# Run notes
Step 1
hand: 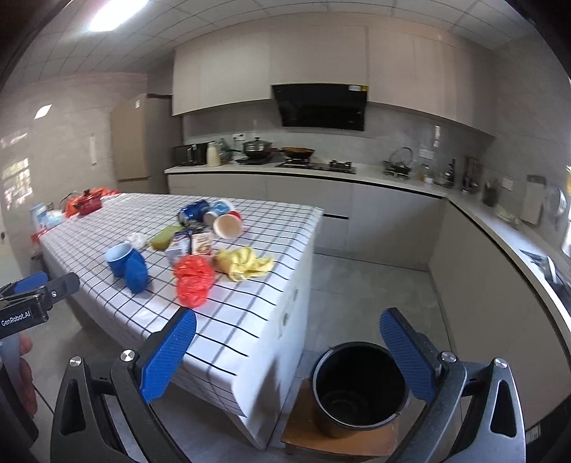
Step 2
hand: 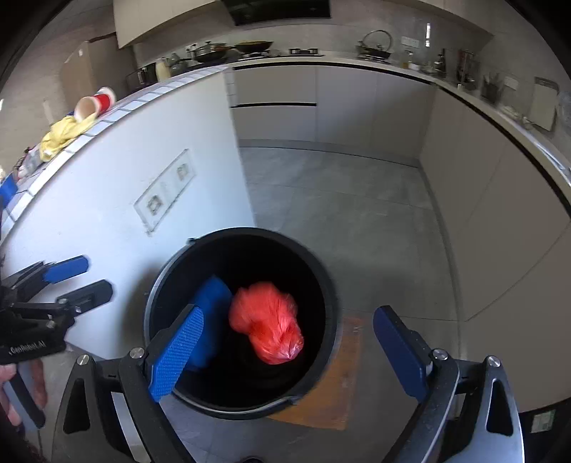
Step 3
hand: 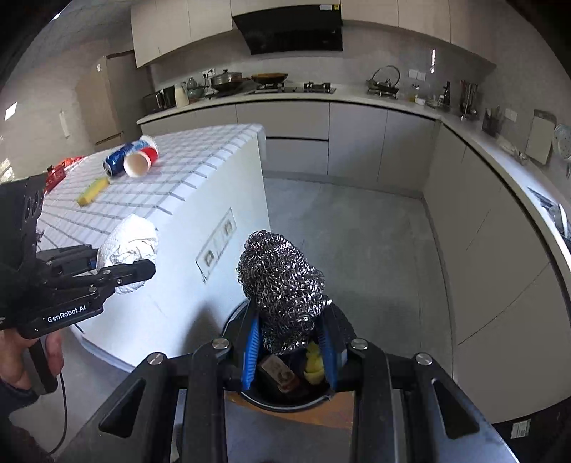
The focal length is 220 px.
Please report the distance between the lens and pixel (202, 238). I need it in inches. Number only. 18.1
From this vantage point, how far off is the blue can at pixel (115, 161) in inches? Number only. 17.4
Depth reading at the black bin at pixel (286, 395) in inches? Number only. 17.8
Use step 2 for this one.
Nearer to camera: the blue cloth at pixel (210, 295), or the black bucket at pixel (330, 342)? black bucket
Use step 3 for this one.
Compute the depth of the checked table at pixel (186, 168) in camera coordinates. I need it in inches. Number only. 16.3
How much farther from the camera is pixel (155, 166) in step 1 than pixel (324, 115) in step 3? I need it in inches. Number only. 28.7
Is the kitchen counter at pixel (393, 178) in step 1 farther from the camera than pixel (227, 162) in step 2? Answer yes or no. yes
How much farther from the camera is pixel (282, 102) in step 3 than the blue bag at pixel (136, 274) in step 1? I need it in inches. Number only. 41.6
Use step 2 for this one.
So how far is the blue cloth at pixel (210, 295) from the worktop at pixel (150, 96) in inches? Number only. 14.2
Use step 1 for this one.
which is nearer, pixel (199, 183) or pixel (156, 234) pixel (156, 234)
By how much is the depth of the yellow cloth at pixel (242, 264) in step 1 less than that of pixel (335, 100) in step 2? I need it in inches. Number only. 34.9
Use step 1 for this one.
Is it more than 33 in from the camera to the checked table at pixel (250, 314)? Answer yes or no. no
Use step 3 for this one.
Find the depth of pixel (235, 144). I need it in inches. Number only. 19.4
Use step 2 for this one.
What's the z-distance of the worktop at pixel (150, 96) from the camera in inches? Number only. 10.0
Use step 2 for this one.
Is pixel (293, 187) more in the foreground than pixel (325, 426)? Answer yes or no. no
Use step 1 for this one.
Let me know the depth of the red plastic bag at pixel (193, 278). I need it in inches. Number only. 13.6
